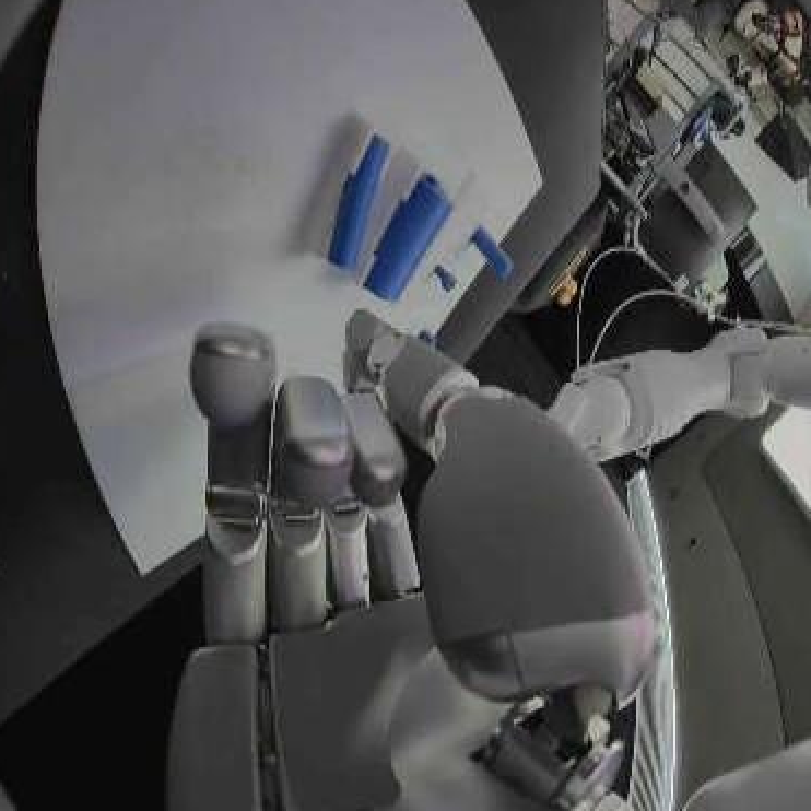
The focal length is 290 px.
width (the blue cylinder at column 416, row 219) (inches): 0.9
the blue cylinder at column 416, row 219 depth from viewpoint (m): 0.140
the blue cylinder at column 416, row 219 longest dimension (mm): 61
